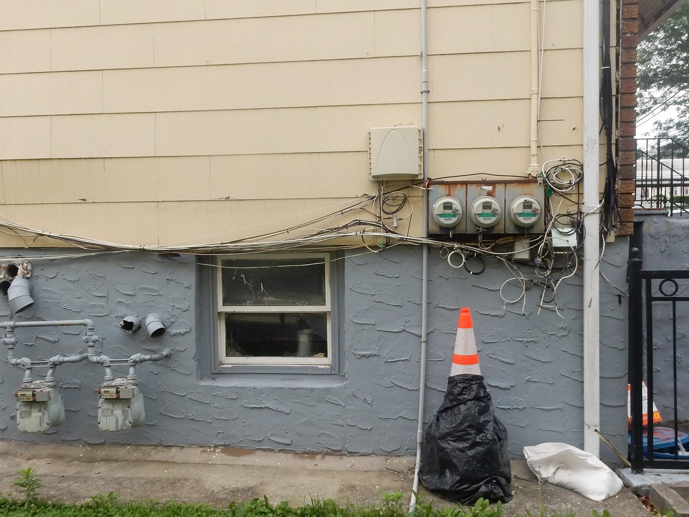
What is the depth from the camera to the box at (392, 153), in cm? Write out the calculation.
Edge pixels: (396, 126), (396, 179)
True span across the line of sight ~ 32.9 cm
Span in pixels = 179 - 126 = 53 px
Focal length ~ 670 px
Distance from the camera = focal length * true span / span in pixels = 670 * 32.9 / 53 = 415.9 cm
